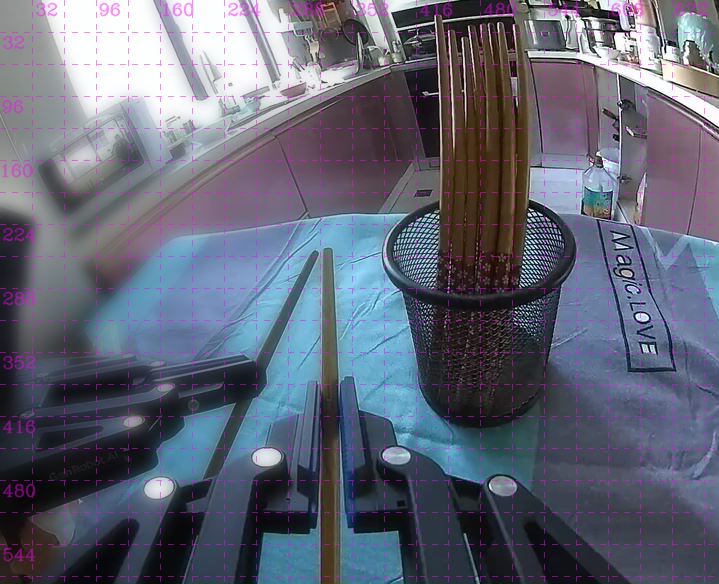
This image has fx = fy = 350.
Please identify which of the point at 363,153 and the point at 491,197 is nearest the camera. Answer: The point at 491,197.
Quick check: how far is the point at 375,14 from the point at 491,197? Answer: The distance is about 277.8 cm.
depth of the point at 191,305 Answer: Depth: 35.2 cm.
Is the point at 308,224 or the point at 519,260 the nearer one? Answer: The point at 519,260.
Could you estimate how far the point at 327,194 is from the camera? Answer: Somewhere near 134.4 cm.
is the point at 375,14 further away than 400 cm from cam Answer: no
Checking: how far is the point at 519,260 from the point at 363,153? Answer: I get 162.4 cm.
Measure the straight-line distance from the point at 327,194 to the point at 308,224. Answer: About 100.0 cm, straight-line.
